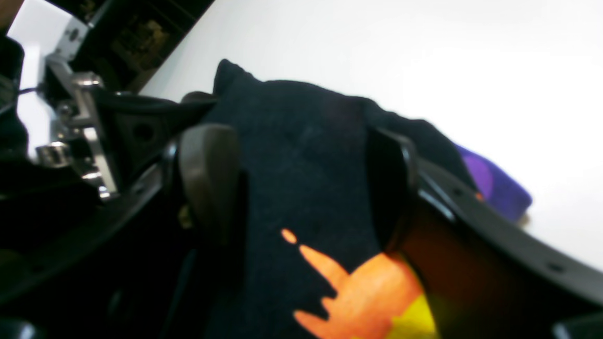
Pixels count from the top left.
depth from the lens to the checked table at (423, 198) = No checked table in this image.
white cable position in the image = Not in this picture.
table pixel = (487, 60)
